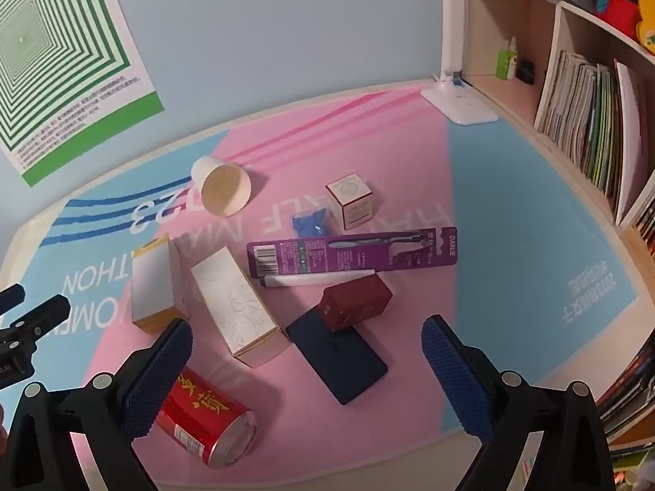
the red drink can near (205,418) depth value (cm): 17.5
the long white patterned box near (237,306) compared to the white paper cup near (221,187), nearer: long white patterned box
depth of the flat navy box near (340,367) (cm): 22.3
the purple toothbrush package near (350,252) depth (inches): 11.5
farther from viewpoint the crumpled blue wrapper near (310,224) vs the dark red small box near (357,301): crumpled blue wrapper
